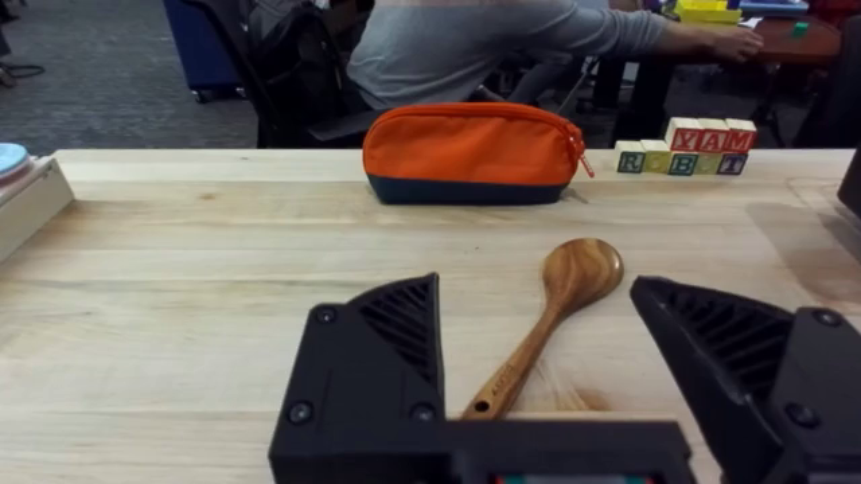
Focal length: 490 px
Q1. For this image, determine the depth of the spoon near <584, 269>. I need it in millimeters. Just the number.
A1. 426

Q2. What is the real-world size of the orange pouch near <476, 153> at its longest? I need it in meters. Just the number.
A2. 0.236

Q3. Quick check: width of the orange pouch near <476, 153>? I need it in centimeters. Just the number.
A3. 10.7

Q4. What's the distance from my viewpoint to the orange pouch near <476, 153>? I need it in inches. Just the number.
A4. 20.5

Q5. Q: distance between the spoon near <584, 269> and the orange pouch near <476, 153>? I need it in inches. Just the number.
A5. 6.9

